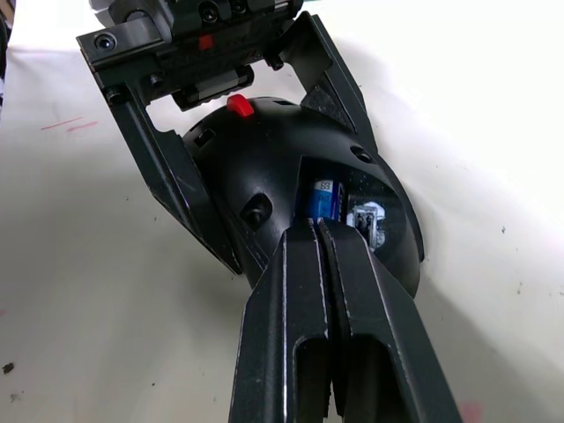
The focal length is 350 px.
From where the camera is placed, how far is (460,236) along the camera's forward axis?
0.135 meters

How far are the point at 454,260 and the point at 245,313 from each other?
0.097 meters

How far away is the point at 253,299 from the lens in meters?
0.065

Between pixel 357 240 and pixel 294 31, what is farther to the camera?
pixel 294 31

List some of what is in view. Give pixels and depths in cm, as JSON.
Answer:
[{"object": "battery", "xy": [322, 198], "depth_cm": 11.0}]

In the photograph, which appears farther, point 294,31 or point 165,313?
point 294,31

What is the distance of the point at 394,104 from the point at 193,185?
12.7cm

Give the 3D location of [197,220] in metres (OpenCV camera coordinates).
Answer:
(-0.026, 0.004, 0.107)

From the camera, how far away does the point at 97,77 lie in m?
0.109

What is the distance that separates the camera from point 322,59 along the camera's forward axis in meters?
0.137

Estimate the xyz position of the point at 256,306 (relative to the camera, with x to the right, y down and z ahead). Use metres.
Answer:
(-0.005, 0.018, 0.063)

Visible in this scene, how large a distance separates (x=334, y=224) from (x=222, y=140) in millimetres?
53

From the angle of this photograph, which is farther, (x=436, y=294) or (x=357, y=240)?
(x=436, y=294)

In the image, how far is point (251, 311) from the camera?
0.206ft

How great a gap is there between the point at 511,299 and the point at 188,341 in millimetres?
109

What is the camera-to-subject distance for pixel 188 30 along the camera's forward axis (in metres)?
0.112

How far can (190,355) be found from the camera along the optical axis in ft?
0.332

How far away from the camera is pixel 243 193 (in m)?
0.109
